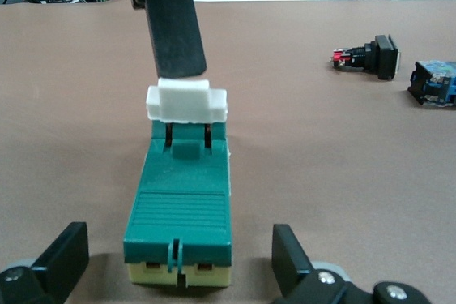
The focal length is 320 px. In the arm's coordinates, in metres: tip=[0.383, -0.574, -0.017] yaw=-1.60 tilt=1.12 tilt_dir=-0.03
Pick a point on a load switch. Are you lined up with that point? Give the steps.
Load switch: at (179, 202)
Spot straight below the gripper: (179, 242)
Offset right in the picture ≈ 0.001 m
Offset up in the picture ≈ -0.008 m, ignoring height (the point only appears above the landing spot because of the viewpoint)
Picture right, in the arm's axes = (cos(yaw), sin(yaw)) = (cos(-1.60), sin(-1.60)) = (-0.029, -1.000)
Picture up, in the arm's axes = (-sin(yaw), cos(yaw)) = (1.000, -0.029)
Move = offset right × picture right + offset up × picture up = 0.001 × (-0.029, -1.000) + (-0.008) × (1.000, -0.029) = (-0.008, -0.001) m
Target = tip + move = (0.383, -0.574) + (-0.008, -0.001) = (0.375, -0.575) m
Length of the move = √((-0.008)² + (-0.001)²) = 0.008 m
Lined up (within 0.02 m)? 0.008 < 0.02, so yes
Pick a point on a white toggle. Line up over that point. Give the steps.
White toggle: at (186, 103)
Spot straight below the gripper: (179, 242)
Offset right in the picture ≈ 0.004 m
Offset up in the picture ≈ 0.030 m
Picture right, in the arm's axes = (cos(yaw), sin(yaw)) = (cos(-1.60), sin(-1.60)) = (-0.029, -1.000)
Picture up, in the arm's axes = (-sin(yaw), cos(yaw)) = (1.000, -0.029)
Move = offset right × picture right + offset up × picture up = 0.004 × (-0.029, -1.000) + 0.030 × (1.000, -0.029) = (0.030, -0.005) m
Target = tip + move = (0.383, -0.574) + (0.030, -0.005) = (0.413, -0.579) m
Length of the move = √(0.030² + (-0.005)²) = 0.030 m
Lined up before moving (within 0.02 m)? 0.030 ≥ 0.02, so no
